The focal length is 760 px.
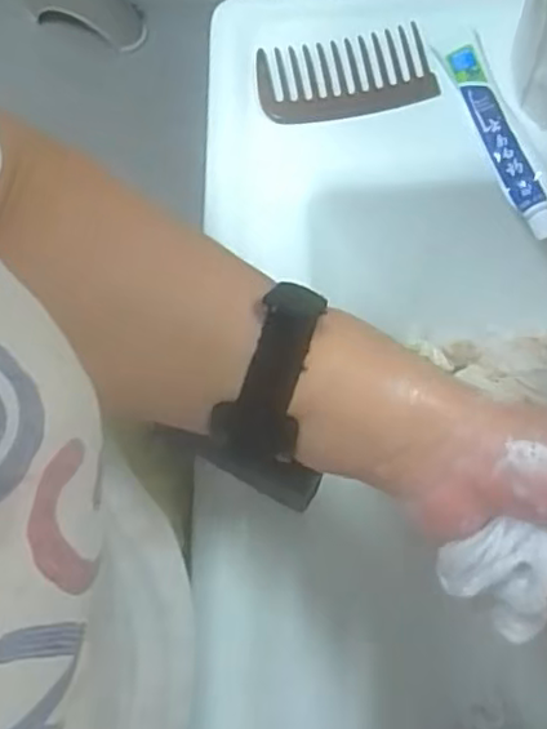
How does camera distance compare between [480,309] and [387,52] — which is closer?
[387,52]

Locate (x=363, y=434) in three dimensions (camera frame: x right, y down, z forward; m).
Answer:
(0.038, 0.027, 0.326)

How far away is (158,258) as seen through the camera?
0.315 metres

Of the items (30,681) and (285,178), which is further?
(285,178)

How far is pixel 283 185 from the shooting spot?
19.77 inches

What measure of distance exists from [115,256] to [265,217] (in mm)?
217

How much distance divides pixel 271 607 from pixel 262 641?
18 mm

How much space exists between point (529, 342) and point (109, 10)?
119.0cm

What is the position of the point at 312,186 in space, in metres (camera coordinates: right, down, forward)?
(0.026, -0.120, 0.501)

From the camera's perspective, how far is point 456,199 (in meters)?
0.491

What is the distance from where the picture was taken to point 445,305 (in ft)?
1.836

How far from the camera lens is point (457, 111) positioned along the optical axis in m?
0.483

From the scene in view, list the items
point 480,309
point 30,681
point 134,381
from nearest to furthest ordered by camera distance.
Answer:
point 30,681, point 134,381, point 480,309

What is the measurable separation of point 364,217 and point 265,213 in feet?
0.220

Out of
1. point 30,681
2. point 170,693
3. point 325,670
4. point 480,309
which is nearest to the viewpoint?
point 30,681

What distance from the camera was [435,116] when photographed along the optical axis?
487 mm

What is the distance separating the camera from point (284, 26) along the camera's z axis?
1.671 feet

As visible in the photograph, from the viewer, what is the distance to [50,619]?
18.1cm

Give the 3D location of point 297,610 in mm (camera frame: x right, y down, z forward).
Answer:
(18, 139, 484)

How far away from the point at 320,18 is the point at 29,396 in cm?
42.6

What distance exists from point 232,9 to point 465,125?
186 millimetres

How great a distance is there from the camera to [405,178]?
1.605 ft

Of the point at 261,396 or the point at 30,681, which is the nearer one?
the point at 30,681
